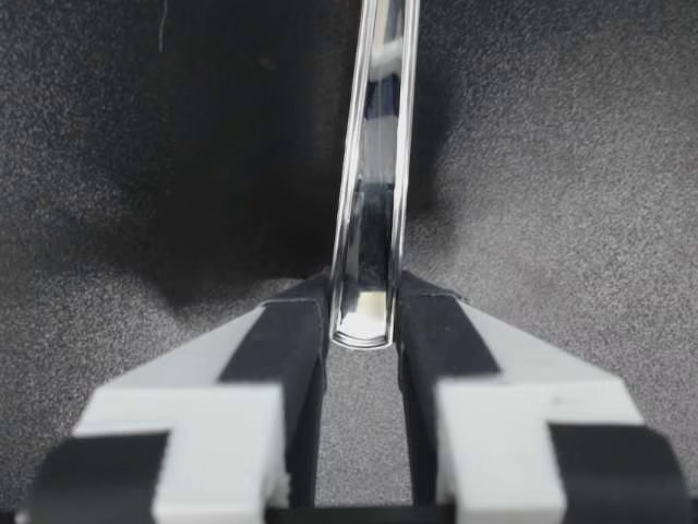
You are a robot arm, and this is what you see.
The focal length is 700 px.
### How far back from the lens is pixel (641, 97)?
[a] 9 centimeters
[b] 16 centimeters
[b] 16 centimeters

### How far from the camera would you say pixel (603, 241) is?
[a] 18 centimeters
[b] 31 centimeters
[a] 18 centimeters

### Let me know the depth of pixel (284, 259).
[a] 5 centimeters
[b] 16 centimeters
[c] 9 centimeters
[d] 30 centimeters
[b] 16 centimeters

